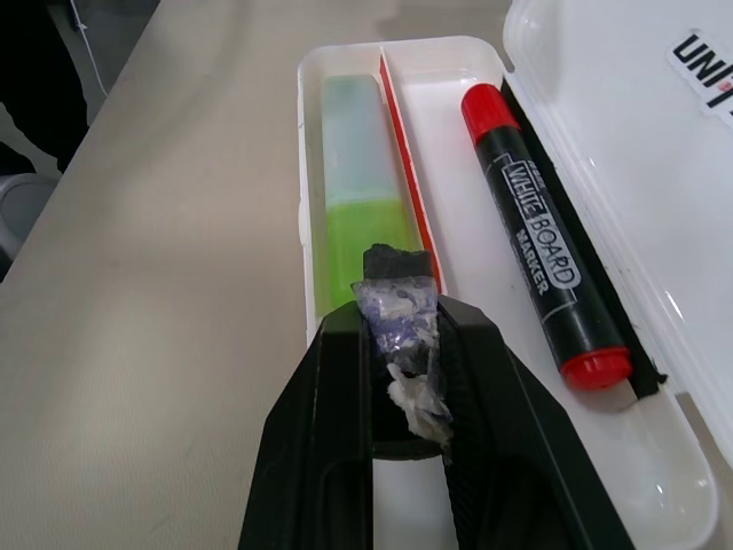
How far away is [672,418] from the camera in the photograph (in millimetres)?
123

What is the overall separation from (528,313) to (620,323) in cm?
2.8

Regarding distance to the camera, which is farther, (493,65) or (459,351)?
(493,65)

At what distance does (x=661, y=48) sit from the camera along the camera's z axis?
0.446 ft

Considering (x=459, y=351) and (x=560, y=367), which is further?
(x=560, y=367)

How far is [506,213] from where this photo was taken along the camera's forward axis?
0.502 feet

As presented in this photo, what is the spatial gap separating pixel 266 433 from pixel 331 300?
0.07m

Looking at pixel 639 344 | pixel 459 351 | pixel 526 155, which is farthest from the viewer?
pixel 526 155

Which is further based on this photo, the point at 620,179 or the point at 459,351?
the point at 620,179

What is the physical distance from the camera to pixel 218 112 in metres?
0.21

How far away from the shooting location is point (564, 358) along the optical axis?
0.12 m

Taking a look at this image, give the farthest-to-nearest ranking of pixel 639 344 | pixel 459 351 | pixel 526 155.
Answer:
1. pixel 526 155
2. pixel 639 344
3. pixel 459 351

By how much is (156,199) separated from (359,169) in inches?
3.51

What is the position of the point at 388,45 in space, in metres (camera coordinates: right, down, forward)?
(0.012, -0.100, 0.196)

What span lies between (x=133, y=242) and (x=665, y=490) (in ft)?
0.62

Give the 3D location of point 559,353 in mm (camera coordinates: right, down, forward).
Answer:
(56, 22, 126)

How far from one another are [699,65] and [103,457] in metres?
0.20

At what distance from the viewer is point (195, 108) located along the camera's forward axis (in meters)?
0.22

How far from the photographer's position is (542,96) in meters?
0.18

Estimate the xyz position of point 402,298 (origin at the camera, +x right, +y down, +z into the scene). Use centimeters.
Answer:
(0.8, 0.5, 8.6)

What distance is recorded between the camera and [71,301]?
16.0 cm

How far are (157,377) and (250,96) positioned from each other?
0.14 m

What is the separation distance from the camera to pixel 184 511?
12.1cm
